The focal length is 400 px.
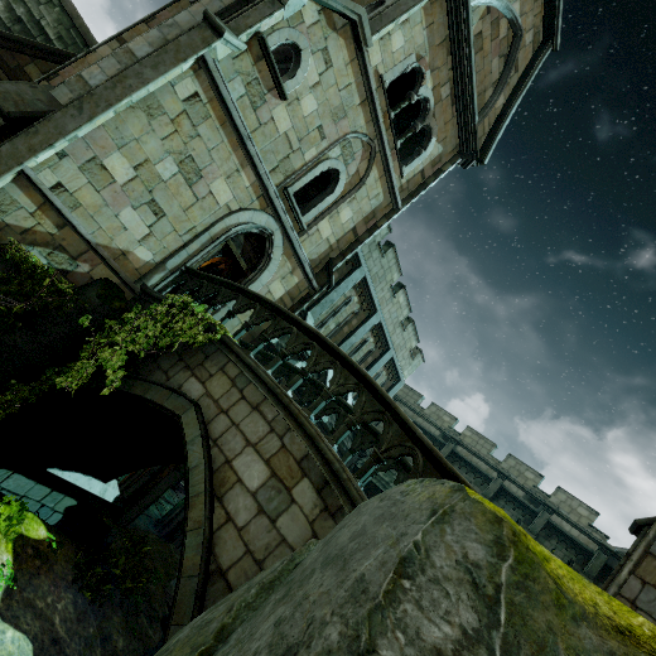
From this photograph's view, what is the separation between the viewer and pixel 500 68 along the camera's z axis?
15.8m

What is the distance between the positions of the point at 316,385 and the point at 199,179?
237 inches

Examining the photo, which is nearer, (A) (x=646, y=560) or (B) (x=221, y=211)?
(A) (x=646, y=560)

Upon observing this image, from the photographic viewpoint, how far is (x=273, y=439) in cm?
601

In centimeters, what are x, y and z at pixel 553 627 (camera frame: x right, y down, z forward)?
(90, 120, 163)

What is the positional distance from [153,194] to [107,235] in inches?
56.3

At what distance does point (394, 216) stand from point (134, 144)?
9.27m

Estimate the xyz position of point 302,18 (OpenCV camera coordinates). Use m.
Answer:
(-0.69, -7.77, 10.37)

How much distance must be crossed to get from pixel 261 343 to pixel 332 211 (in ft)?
23.6

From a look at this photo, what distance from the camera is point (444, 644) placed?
159 cm

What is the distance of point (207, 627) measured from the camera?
2.94m

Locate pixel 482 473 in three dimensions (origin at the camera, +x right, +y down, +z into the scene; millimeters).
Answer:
(9499, 9081, 25297)

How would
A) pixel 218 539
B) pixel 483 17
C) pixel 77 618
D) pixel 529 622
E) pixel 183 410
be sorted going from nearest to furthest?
1. pixel 529 622
2. pixel 218 539
3. pixel 183 410
4. pixel 77 618
5. pixel 483 17

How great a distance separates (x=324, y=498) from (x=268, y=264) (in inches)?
335

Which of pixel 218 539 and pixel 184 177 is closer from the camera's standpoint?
pixel 218 539

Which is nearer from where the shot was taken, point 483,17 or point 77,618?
point 77,618

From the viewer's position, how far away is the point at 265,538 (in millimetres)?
5071

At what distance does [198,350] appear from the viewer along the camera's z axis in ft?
26.1

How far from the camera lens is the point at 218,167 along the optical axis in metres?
10.3

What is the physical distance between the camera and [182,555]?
206 inches

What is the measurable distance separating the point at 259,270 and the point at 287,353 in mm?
5657

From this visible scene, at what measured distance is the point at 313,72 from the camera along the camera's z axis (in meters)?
11.1

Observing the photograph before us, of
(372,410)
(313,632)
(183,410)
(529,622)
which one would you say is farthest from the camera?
(183,410)
